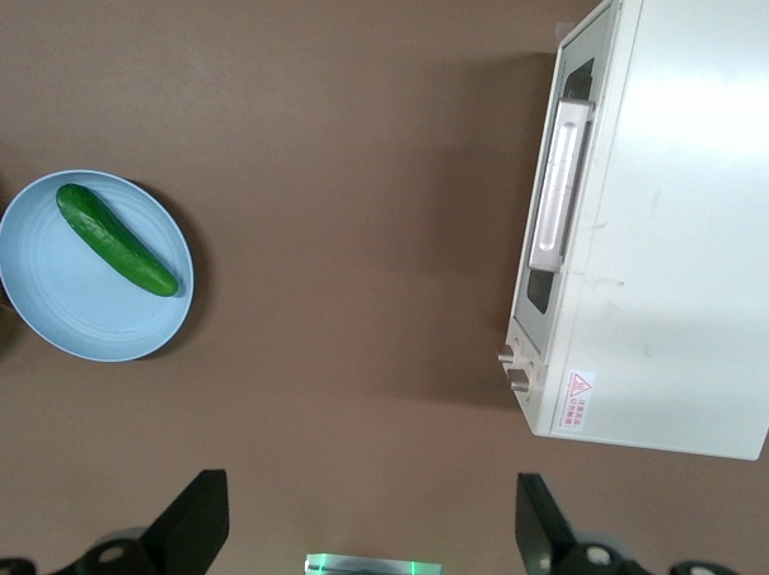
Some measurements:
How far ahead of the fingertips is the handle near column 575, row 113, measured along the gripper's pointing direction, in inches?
9.4

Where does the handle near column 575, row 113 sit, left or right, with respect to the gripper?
right

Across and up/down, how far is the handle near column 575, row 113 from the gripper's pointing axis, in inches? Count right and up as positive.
[5.2, 6.7]

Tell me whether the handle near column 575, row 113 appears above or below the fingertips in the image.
above

